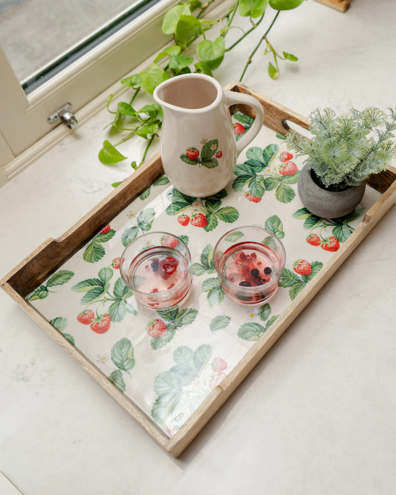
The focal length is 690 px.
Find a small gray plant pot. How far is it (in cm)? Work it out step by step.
Pixel: (327, 197)
Edge pixels: (297, 187), (357, 205)
Size in the image = √((357 - 297)² + (205 - 187)²) = 63 px
Actual size ≈ 8.6 cm
Distance from the camera = focal length · actual size / size in the image = 690 · 8.6 / 63 = 94.2 cm
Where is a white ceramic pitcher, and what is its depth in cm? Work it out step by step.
Pixel: (201, 133)
Edge pixels: (198, 74), (204, 195)
Size in the image = √((204 - 198)² + (195 - 74)²) = 121 px
Actual size ≈ 16.5 cm
Distance from the camera = focal length · actual size / size in the image = 690 · 16.5 / 121 = 94.1 cm
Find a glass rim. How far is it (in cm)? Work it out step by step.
Pixel: (243, 287)
Edge pixels: (222, 281), (274, 233)
Size in the image = √((274 - 222)² + (281 - 233)²) = 71 px
Actual size ≈ 9.1 cm
Distance from the camera = focal length · actual size / size in the image = 690 · 9.1 / 71 = 88.4 cm
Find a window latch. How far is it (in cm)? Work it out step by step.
Pixel: (64, 117)
Edge pixels: (50, 114), (76, 119)
Size in the image = √((76 - 50)² + (119 - 114)²) = 26 px
Actual size ≈ 4.4 cm
Distance from the camera = focal length · actual size / size in the image = 690 · 4.4 / 26 = 116.8 cm
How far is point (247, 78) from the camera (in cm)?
122.1
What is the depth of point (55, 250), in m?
0.949
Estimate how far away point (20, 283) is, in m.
0.933
